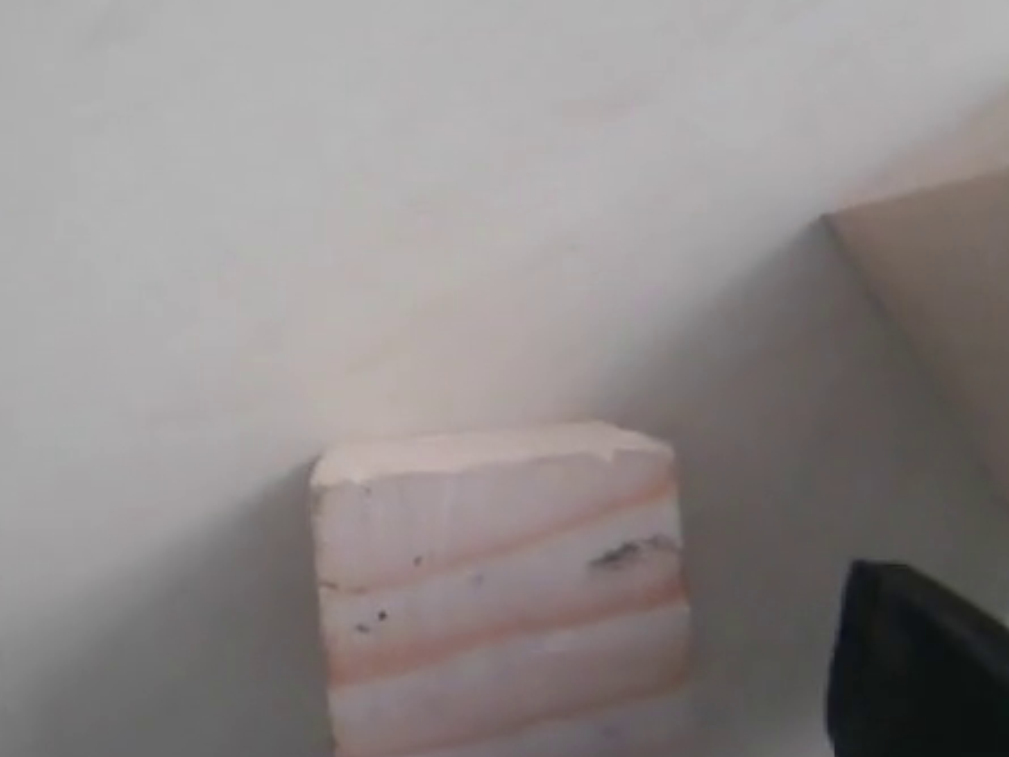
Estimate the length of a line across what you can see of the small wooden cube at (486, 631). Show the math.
True span ≈ 4.9 cm
Edges: (325, 645), (687, 615)
Apparent span = √((687 − 325)² + (645 − 615)²) = 363 px
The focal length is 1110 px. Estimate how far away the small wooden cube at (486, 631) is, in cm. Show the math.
Depth = focal length × true span ÷ apparent span = 1110 × 4.9 ÷ 363 = 15.0 cm
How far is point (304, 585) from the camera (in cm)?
19.8
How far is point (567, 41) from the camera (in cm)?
20.0
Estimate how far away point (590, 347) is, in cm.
20.0
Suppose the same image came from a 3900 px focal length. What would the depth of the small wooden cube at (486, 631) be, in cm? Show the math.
Depth = focal length × true span ÷ apparent span = 3900 × 4.9 ÷ 363 = 52.6 cm
